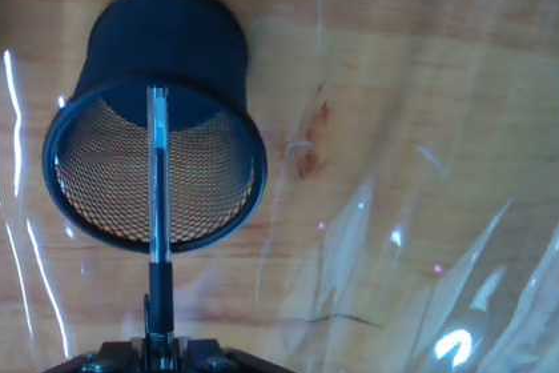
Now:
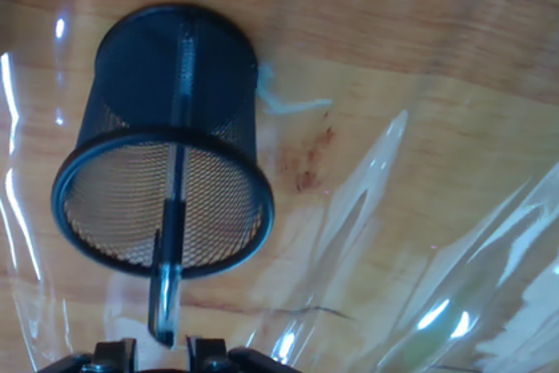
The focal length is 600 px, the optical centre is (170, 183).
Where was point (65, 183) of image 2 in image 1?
[56, 138]
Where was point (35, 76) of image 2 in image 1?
[33, 70]
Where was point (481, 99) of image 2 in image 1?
[474, 58]
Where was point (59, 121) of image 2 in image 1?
hidden
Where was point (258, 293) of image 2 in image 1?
[272, 300]
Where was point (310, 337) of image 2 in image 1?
[334, 351]
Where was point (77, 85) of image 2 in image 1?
[73, 78]
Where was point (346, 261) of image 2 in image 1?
[361, 256]
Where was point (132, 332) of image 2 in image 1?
hidden
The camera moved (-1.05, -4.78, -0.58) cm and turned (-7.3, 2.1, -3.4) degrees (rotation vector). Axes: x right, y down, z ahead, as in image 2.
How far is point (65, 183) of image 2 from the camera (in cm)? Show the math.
In image 1: (56, 138)
Lens distortion: small
Without the rotation = (56, 138) rotated by (7.3, -2.1, 3.4) degrees = (36, 52)
Parallax in y = 52 − 183 = -131 px
Pixels from centre = 52 − 183 = -131 px
Depth = (focal length × move down − pixels from centre × move ahead) ÷ parallax = (600 × (-4.78) − (-131) × (-0.58)) ÷ (-131) = (-2868 − 75.98) ÷ (-131) = -2943.98 ÷ (-131) = 22.5 cm
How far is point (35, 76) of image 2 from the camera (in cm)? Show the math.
In image 1: (33, 70)
Lens distortion: small
Without the rotation = (33, 70) rotated by (7.3, -2.1, 3.4) degrees = (14, -22)
Parallax in y = -22 − 76 = -98 px
Pixels from centre = -22 − 183 = -205 px
Depth = (focal length × move down − pixels from centre × move ahead) ÷ parallax = (600 × (-4.78) − (-205) × (-0.58)) ÷ (-98) = (-2868 − 118.9) ÷ (-98) = -2986.9 ÷ (-98) = 30.5 cm
